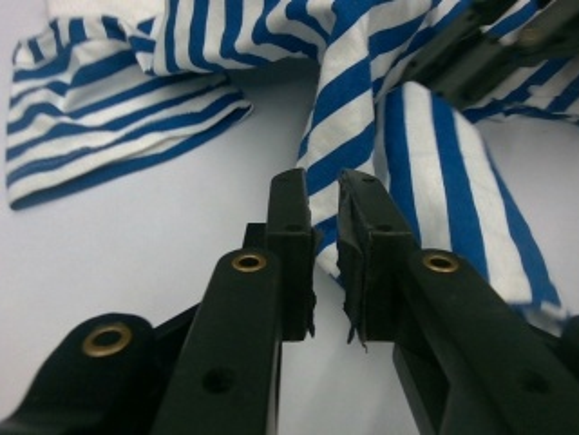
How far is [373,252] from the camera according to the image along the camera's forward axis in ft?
0.261

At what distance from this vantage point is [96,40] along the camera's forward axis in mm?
198

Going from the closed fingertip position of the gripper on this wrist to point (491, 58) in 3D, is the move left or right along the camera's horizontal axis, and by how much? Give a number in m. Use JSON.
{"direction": "right", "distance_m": 0.069}

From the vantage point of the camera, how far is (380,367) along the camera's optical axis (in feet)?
0.427

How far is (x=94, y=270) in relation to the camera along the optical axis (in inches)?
5.96

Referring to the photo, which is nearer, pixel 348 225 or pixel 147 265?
pixel 348 225

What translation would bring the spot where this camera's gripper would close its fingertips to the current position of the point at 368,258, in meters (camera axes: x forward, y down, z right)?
(-0.031, 0.006, 0.005)

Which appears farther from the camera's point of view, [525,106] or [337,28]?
[525,106]

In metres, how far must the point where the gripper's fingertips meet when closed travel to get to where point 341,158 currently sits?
0.032

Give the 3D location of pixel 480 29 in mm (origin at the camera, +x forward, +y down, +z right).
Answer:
(158, -76, 78)

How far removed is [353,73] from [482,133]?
0.295ft

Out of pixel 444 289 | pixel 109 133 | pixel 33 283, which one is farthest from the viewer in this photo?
pixel 109 133

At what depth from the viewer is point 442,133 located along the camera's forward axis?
14.1 cm

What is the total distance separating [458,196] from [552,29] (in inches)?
3.24

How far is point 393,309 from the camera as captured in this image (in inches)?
3.22

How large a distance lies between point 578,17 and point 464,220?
0.308 feet

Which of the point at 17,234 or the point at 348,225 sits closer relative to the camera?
the point at 348,225

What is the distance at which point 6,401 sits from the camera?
126 millimetres

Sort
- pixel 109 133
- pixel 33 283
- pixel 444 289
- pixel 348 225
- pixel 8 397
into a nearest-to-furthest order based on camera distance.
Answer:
1. pixel 444 289
2. pixel 348 225
3. pixel 8 397
4. pixel 33 283
5. pixel 109 133

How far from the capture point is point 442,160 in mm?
127

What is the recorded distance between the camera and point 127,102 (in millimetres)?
203

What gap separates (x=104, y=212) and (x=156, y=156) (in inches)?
1.39

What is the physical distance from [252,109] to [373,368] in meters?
0.134

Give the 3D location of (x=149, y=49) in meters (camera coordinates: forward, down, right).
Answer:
(0.195, -0.083, -0.069)

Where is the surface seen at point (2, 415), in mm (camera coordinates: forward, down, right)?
(123, 62, -90)

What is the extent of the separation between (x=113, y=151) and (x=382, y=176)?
125 millimetres

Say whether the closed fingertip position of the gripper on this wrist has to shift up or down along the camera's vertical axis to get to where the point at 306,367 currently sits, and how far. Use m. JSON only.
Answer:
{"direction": "down", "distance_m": 0.048}
